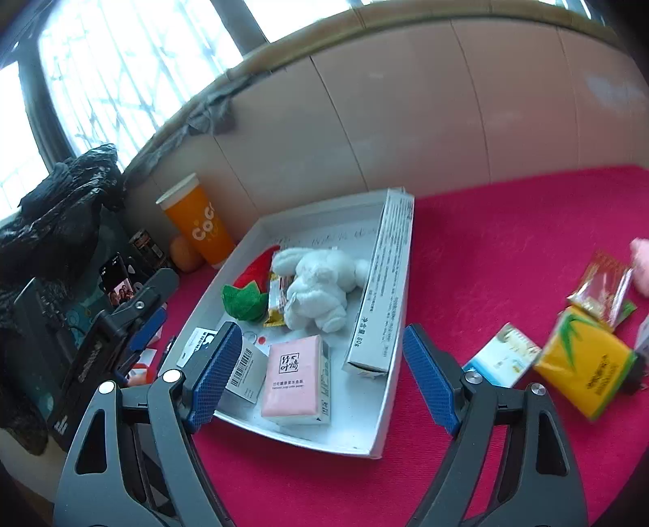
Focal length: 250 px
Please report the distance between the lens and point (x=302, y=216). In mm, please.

384 mm

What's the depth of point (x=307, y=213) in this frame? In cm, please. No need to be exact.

38 cm

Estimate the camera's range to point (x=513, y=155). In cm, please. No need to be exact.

26 cm

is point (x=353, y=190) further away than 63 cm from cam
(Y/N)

N

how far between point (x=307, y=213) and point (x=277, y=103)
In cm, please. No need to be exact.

17 cm

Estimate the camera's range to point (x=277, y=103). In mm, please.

294 mm

